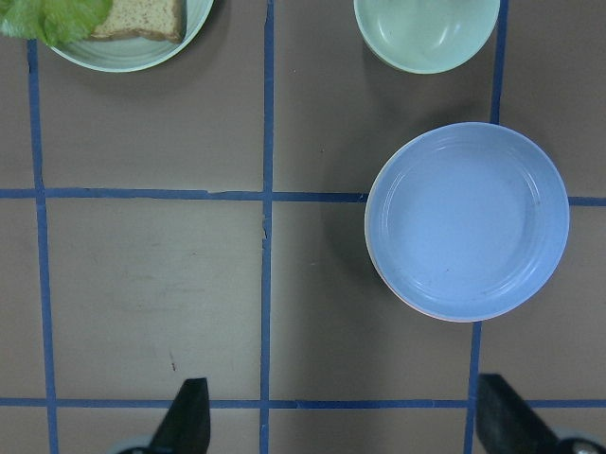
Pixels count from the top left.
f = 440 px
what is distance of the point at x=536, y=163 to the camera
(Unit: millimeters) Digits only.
448

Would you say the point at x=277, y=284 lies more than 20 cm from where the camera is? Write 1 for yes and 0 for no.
1

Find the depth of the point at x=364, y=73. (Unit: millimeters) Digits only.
461

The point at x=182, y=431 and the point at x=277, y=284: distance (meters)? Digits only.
0.371

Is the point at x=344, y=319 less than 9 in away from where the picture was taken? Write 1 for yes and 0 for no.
0

